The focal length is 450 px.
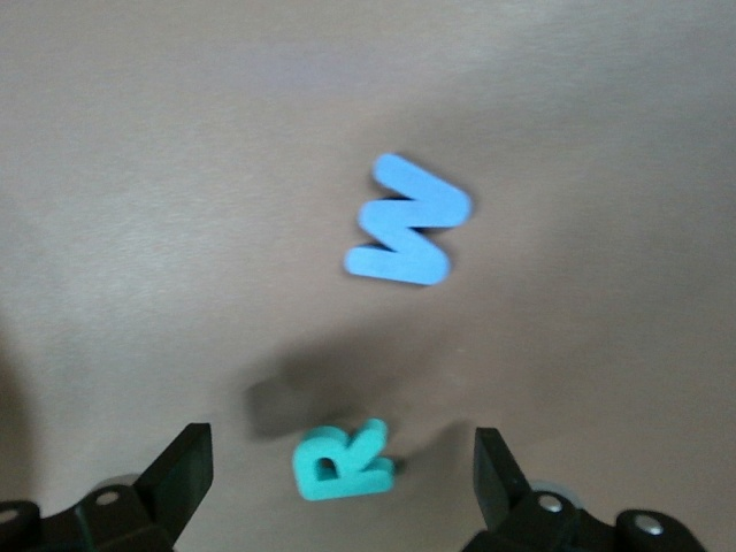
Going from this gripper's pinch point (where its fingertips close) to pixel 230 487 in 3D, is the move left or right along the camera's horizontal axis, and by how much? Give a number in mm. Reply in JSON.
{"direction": "left", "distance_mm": 43}

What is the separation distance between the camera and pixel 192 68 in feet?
0.454

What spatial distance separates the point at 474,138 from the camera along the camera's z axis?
138 mm

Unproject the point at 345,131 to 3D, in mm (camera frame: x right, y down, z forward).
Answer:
(-8, -47, 140)

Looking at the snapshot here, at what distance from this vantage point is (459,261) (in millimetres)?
146

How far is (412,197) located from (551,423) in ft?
0.307

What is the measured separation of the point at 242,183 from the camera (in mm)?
145

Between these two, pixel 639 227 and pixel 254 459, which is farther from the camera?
pixel 254 459

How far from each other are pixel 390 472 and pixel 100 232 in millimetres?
130

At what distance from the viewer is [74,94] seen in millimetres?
141

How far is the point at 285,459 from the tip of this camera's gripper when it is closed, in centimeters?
2.2

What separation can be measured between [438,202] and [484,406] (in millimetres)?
73

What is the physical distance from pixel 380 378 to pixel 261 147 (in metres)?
0.087

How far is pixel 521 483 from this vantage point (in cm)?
11.6

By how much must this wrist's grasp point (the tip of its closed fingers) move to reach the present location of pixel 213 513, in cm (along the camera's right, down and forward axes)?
(-5.1, 2.8, 0.6)

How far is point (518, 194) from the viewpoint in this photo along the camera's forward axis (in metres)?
0.141

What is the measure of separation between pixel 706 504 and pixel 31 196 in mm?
259

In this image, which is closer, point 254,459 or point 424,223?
point 424,223

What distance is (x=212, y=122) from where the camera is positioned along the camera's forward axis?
14.1 centimetres

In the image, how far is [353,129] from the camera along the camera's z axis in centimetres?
14.0

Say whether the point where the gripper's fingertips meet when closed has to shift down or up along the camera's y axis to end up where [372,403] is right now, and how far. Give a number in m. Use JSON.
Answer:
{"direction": "up", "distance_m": 0.019}

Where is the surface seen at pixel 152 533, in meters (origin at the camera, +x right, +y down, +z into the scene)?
(-0.043, 0.049, 0.086)

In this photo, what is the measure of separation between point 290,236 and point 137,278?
56mm

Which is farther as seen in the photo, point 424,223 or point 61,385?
point 61,385

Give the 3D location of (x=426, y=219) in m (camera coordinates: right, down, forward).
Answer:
(0.017, -0.019, 0.138)
